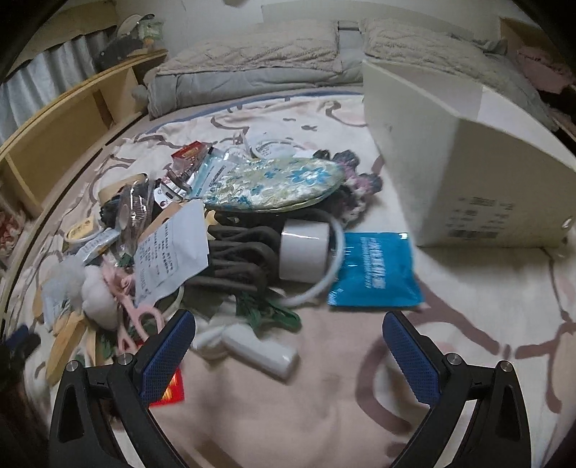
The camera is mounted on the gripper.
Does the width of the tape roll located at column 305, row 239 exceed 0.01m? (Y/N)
Y.
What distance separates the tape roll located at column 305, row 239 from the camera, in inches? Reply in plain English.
The camera sees the tape roll located at column 305, row 239 at a depth of 5.5in.
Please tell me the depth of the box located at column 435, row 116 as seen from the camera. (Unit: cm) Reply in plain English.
The distance between the lens and the box located at column 435, row 116 is 9.7cm.
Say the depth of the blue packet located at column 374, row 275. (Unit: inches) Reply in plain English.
Relative to the camera, the blue packet located at column 374, row 275 sits at a depth of 5.8in.
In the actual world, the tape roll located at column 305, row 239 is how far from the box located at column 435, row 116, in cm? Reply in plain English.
The actual distance between the tape roll located at column 305, row 239 and the box located at column 435, row 116 is close to 12.0cm.
